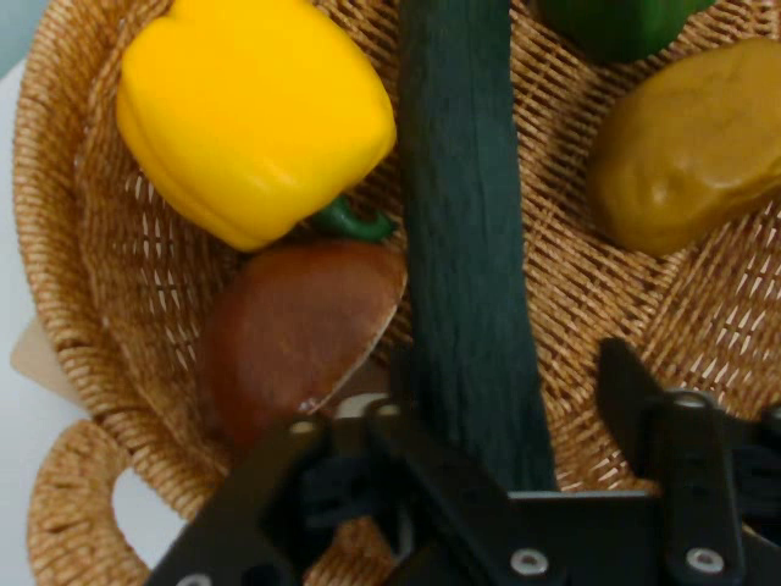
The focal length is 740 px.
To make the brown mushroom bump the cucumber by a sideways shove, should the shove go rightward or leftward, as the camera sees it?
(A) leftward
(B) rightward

(B) rightward

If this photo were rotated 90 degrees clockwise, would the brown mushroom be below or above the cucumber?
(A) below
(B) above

(B) above

